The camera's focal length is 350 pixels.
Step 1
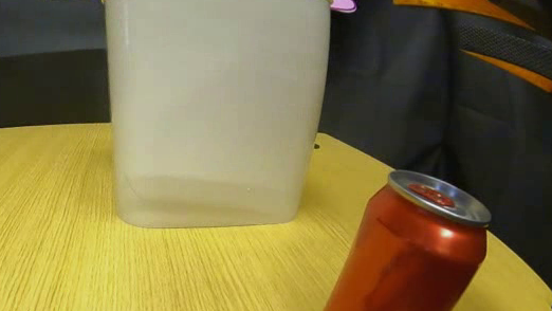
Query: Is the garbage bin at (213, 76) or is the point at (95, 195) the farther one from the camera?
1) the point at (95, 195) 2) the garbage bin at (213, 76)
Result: 1)
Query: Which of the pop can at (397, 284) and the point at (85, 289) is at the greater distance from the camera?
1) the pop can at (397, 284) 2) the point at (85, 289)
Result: 2)
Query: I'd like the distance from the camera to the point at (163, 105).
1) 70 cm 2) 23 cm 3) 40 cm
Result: 2)
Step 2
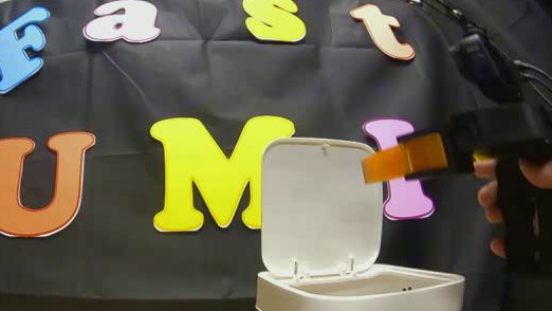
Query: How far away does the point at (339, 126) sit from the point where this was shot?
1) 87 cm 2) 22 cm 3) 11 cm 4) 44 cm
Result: 1)
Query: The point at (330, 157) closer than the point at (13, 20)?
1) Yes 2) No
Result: 1)
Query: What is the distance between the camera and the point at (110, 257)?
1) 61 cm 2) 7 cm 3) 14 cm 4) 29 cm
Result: 1)
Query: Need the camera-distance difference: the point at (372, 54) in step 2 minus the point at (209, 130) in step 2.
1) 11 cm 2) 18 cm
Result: 2)
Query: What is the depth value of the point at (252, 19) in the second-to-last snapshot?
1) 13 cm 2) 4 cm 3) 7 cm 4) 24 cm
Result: 4)
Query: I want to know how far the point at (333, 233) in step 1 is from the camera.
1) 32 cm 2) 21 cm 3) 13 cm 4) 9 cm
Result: 1)
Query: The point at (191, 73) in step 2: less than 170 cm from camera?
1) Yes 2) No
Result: 1)
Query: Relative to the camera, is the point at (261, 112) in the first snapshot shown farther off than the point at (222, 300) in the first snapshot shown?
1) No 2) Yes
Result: 2)
